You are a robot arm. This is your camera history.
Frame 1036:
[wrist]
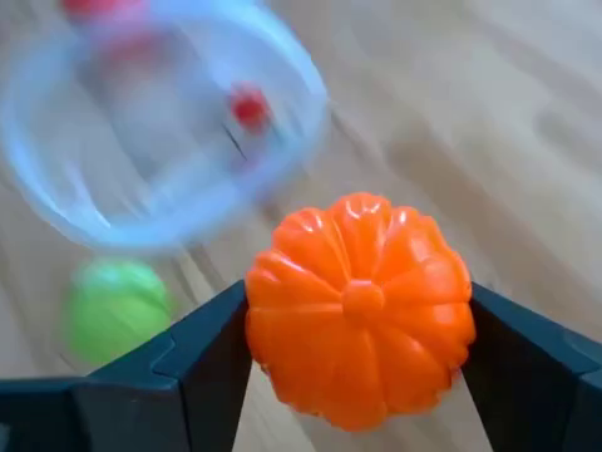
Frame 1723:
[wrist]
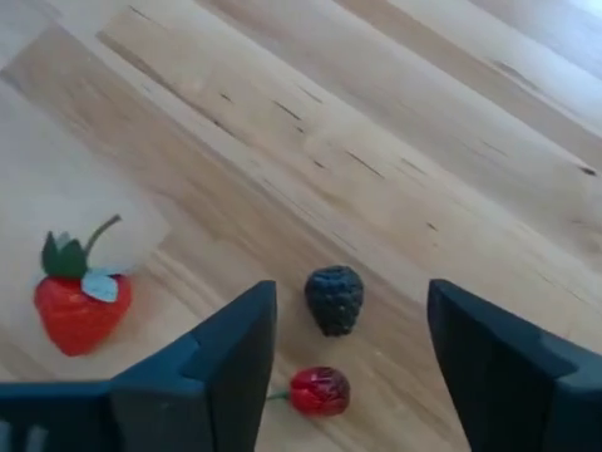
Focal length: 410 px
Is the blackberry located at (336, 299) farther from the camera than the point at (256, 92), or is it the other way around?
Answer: point at (256, 92)
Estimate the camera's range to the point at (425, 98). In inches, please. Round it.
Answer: 8
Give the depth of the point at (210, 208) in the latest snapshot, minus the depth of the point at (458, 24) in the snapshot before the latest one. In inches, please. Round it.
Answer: -6
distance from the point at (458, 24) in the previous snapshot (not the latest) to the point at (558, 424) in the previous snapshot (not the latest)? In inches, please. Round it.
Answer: 13
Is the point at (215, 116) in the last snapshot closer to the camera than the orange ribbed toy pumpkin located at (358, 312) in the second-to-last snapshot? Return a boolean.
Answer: false
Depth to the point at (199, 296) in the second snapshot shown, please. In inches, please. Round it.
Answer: 7
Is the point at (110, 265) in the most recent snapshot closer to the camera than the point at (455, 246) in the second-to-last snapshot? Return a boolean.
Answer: true
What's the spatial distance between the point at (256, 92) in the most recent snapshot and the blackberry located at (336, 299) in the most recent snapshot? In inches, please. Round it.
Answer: 4
